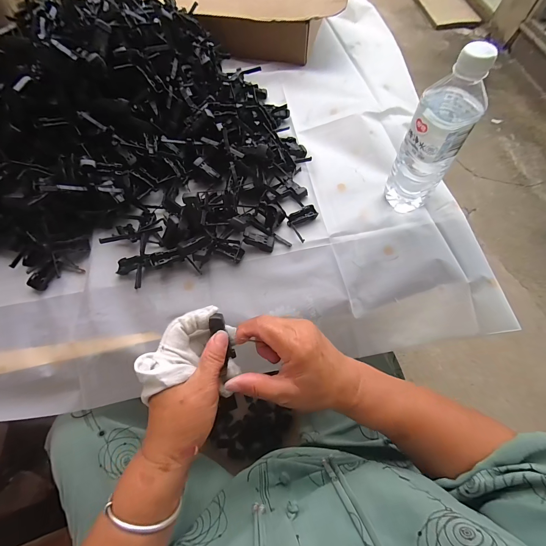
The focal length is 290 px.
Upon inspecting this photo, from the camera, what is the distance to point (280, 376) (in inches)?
10.12

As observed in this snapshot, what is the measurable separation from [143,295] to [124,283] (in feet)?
0.122

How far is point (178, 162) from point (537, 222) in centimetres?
131.0

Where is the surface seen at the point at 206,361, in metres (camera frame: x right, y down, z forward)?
(-0.061, 0.081, 0.263)

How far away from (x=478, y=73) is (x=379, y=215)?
202mm

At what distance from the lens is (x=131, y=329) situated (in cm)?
37.5

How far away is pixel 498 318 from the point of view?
380mm

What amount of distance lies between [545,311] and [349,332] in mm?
950

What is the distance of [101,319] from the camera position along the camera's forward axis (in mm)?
375

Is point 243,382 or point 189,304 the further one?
point 189,304

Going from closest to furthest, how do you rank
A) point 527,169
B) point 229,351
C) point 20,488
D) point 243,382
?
point 243,382
point 229,351
point 20,488
point 527,169

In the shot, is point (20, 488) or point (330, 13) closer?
point (330, 13)

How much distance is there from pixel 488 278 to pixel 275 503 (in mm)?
379

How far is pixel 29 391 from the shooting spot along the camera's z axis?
1.172 feet

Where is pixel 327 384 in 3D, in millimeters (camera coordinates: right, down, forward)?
(48, 99, 253)

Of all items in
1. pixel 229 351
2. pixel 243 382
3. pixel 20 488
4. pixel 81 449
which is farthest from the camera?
pixel 20 488

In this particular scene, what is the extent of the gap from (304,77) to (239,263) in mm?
434

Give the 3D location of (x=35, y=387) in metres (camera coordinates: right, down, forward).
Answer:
(-0.297, 0.143, 0.358)

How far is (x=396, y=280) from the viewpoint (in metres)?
0.398

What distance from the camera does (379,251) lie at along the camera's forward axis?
41.4 cm

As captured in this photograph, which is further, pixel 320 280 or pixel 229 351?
pixel 320 280

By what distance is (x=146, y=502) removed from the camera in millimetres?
222

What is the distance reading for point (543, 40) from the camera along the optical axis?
143.1cm
